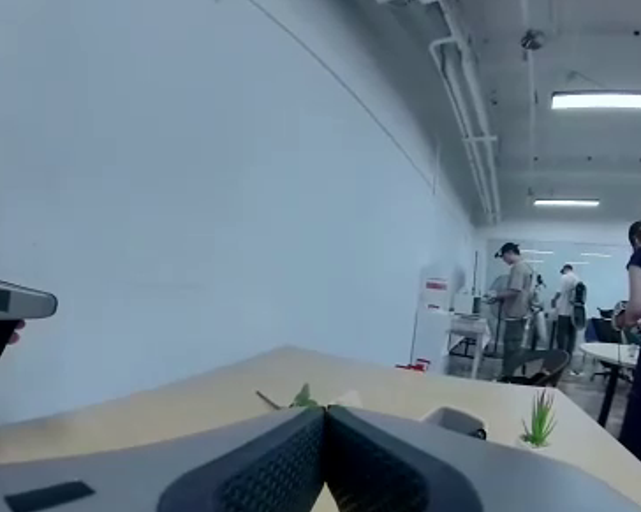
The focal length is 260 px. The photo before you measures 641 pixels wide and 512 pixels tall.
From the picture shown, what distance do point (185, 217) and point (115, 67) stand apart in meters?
0.490

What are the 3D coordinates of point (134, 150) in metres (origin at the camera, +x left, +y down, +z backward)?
(0.511, -0.299, -0.632)

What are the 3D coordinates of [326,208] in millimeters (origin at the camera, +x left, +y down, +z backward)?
(-30, -236, -1310)

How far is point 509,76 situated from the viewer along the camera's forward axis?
7.745 feet

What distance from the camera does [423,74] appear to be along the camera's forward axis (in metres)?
2.488

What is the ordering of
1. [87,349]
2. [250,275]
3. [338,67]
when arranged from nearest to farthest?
[87,349], [250,275], [338,67]

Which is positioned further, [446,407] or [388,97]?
[388,97]

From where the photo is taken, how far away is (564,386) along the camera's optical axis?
2014 mm

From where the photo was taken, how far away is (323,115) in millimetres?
1282

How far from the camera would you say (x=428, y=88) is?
2661 mm

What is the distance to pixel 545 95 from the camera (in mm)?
2387

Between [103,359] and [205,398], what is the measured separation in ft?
1.074

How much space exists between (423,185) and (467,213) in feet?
8.063

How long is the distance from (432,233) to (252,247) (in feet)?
7.654

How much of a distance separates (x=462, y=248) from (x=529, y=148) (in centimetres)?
195.4

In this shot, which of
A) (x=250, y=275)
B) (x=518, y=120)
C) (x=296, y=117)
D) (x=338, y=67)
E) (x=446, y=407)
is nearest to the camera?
(x=446, y=407)

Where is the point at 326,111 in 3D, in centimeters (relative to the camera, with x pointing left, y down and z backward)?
(-3.0, -75.0, -130.1)

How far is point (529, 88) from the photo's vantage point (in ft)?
7.919

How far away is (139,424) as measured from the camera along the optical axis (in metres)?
0.355

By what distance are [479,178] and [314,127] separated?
329.2cm

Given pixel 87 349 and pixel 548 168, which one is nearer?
pixel 87 349

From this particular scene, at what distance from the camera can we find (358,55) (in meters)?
1.547

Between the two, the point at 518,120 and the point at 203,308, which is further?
the point at 518,120
